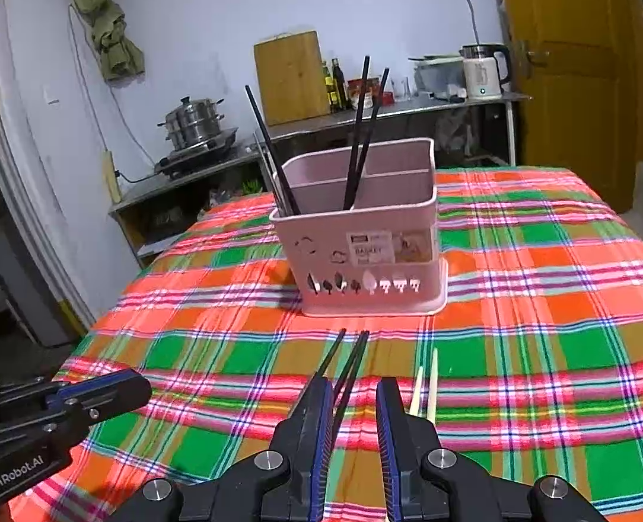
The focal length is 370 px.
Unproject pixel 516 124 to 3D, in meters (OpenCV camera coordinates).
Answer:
(0.850, -0.635, 1.389)

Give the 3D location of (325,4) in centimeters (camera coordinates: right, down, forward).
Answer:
(-1.0, -125.9, 146.2)

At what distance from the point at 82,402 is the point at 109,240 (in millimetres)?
1497

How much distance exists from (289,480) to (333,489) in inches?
6.44

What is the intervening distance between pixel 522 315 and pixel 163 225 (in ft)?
5.330

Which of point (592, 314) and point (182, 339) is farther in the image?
point (182, 339)

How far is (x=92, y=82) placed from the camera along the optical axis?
129.7 cm

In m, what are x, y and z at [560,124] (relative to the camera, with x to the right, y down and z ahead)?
(1.104, -0.681, 1.371)

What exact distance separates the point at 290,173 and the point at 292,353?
0.179 metres

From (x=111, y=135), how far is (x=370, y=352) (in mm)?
1682

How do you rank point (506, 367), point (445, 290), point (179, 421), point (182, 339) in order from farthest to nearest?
point (182, 339)
point (445, 290)
point (179, 421)
point (506, 367)

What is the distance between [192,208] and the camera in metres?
1.613

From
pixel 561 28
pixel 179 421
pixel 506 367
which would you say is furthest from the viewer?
pixel 561 28

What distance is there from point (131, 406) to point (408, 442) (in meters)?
0.152

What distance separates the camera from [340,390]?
272mm

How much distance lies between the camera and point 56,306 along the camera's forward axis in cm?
135.2

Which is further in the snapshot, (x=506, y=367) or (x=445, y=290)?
(x=445, y=290)

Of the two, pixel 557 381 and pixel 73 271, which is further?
pixel 73 271

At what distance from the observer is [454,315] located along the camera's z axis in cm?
31.1

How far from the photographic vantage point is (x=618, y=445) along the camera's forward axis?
154mm

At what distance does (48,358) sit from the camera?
5.403ft

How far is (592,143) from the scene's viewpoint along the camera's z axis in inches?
55.55

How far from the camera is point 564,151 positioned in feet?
4.709
